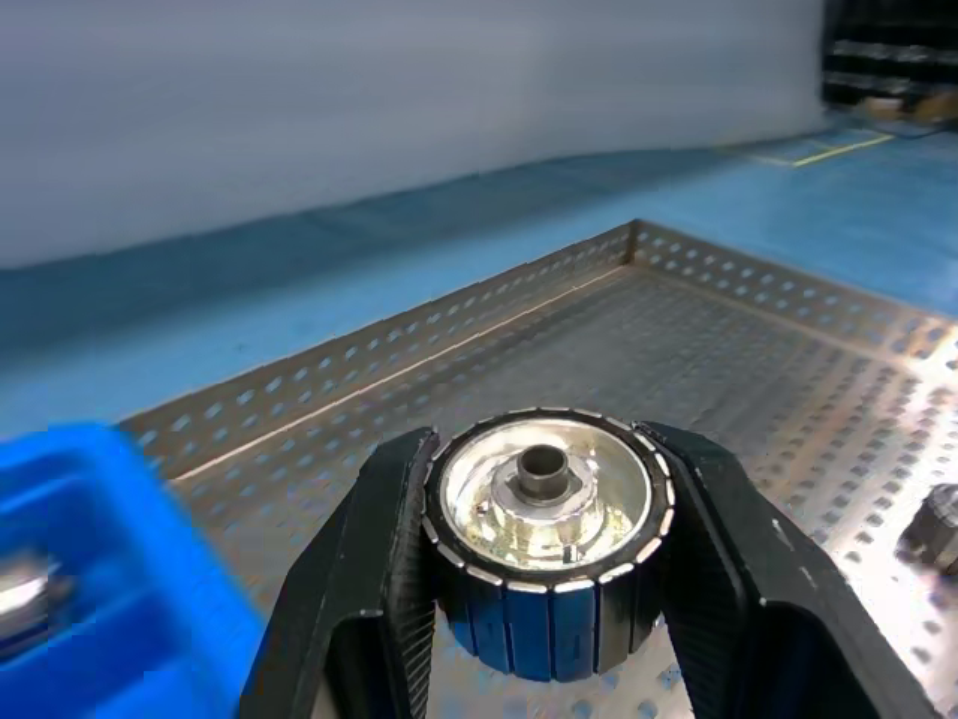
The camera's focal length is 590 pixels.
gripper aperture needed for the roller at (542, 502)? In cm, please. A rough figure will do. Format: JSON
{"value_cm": 3}
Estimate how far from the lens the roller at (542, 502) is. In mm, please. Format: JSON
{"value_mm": 78}
